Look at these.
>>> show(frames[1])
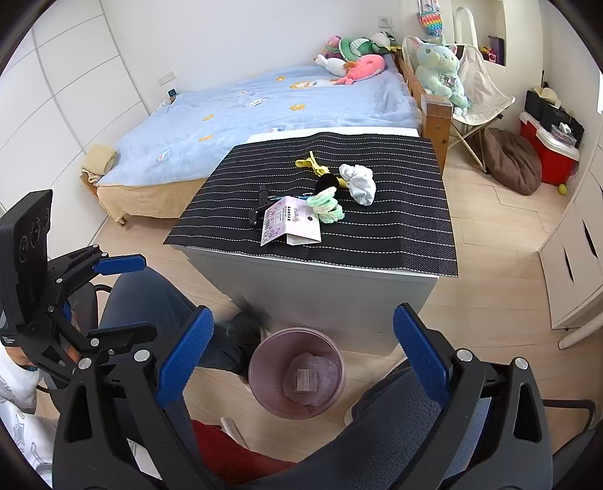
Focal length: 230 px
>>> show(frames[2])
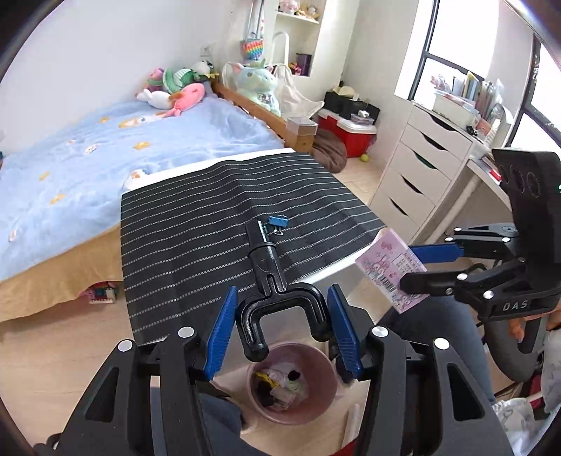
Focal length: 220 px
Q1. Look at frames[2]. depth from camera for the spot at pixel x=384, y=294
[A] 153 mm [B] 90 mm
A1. A

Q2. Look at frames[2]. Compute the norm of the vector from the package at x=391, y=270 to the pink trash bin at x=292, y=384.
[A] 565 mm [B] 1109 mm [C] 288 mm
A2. A

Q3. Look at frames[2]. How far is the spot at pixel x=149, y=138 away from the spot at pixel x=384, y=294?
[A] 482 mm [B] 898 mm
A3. B

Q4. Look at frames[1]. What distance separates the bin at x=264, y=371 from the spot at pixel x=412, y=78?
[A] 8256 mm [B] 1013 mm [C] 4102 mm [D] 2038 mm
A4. B

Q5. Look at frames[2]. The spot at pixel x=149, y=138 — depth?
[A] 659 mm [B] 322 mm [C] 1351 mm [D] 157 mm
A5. A

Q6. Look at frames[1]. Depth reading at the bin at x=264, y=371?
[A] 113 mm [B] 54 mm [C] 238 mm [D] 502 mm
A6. D

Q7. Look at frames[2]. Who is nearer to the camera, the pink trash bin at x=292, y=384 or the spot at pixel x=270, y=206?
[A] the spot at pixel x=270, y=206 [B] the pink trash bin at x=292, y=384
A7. A

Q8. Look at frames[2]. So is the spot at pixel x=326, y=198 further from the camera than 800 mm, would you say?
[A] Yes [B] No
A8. B

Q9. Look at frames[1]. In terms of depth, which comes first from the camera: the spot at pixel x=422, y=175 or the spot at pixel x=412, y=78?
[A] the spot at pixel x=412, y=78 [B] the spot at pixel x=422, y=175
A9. B

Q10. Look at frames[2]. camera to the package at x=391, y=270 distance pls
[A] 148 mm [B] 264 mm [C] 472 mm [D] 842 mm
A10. A

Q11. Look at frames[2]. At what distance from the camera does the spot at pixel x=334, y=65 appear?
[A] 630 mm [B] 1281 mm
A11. B

